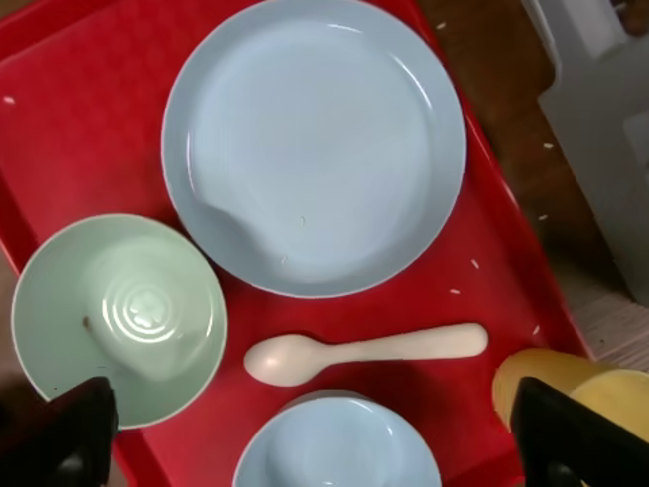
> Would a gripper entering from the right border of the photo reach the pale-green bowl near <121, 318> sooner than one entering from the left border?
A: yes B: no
B
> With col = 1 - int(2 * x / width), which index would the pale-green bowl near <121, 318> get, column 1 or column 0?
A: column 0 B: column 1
B
